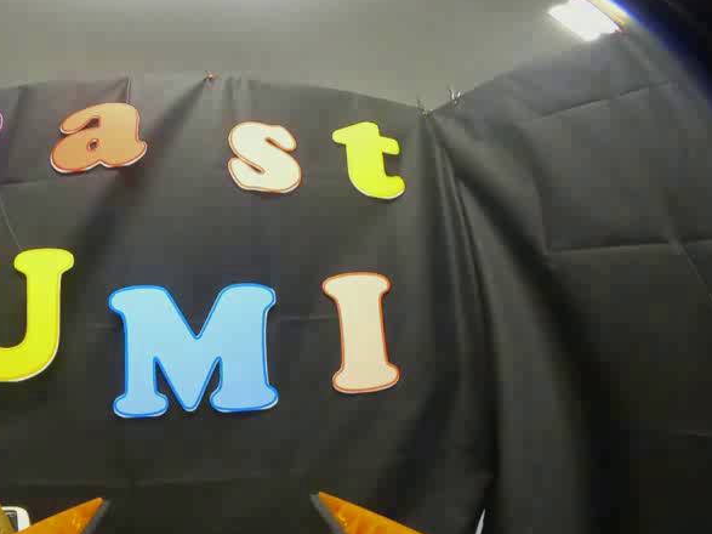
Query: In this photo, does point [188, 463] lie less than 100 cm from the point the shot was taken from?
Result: yes
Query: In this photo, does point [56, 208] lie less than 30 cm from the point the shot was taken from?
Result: no
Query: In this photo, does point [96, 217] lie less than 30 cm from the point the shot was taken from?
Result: no
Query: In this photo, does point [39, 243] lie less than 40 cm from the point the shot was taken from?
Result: no
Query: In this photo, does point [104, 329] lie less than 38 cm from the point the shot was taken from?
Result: no
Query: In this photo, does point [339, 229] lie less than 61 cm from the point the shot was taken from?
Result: no
